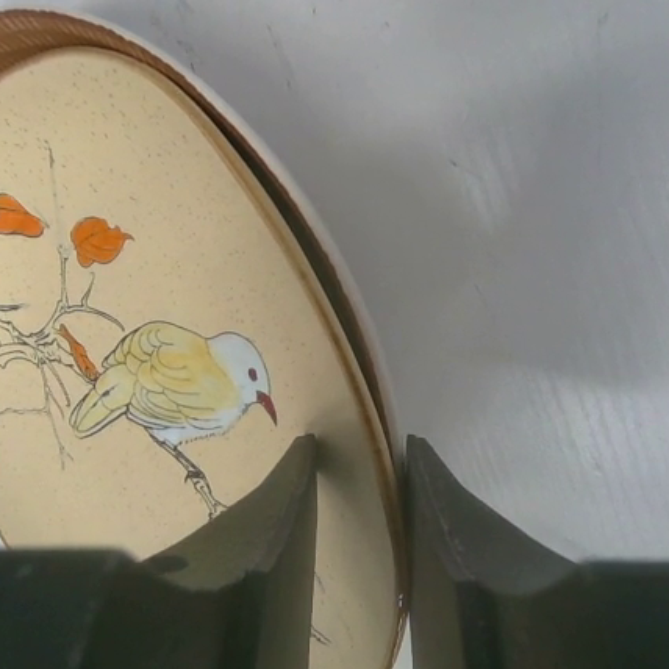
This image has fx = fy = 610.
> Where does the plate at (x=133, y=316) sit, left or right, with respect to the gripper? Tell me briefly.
Pretty sure it's left.
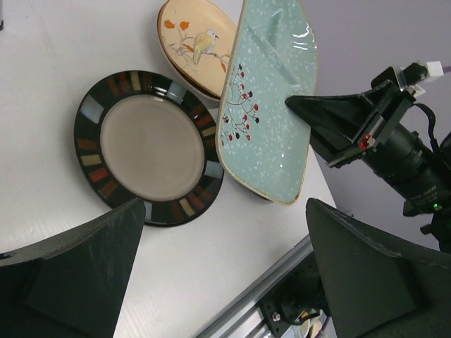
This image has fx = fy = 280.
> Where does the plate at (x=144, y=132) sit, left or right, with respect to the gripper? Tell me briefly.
Pretty sure it's left.
